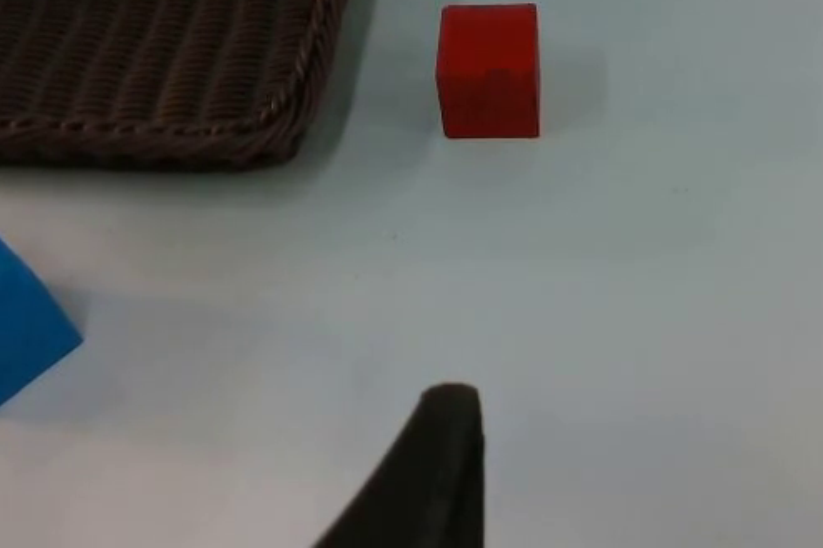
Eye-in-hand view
Q: Reading the picture upward from its lower edge, which comes last, the blue cube at pixel (x=37, y=335) or the red cube at pixel (x=488, y=44)?
A: the red cube
Q: Suppose each object is pasted where the other one was. Is the red cube at pixel (x=488, y=44) now to the right or left of the blue cube at pixel (x=37, y=335)?
A: left
Q: Suppose a toy car drives from the blue cube at pixel (x=37, y=335) straight to the photo's right side. Does it have to cross the middle of the photo?
A: yes
